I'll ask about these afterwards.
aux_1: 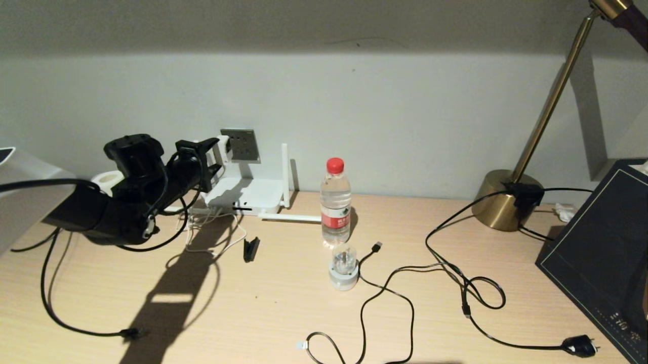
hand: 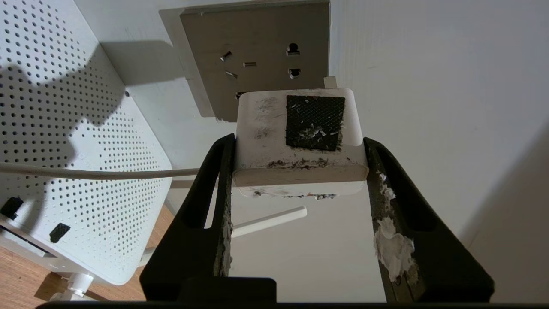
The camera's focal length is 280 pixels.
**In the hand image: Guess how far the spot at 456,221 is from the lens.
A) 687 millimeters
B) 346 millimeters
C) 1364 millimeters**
B

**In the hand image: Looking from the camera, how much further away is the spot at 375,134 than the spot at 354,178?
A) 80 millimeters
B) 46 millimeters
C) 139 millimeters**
C

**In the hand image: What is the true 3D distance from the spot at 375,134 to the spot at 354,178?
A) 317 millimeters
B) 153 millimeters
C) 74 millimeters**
B

